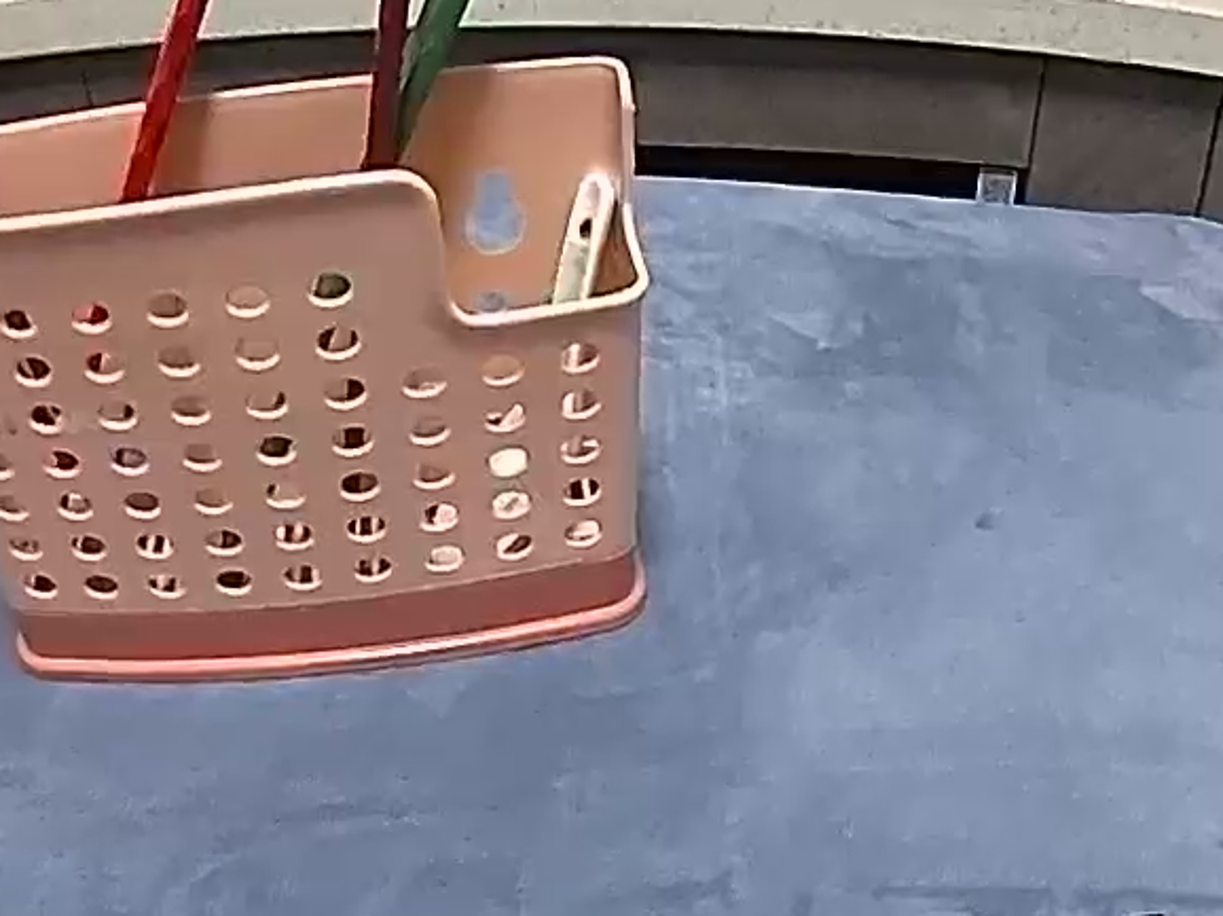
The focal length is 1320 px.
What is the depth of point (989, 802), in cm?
32.5
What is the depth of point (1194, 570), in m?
0.386
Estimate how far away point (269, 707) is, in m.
0.358
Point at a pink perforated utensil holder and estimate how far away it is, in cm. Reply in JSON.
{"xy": [284, 413], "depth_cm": 31.1}
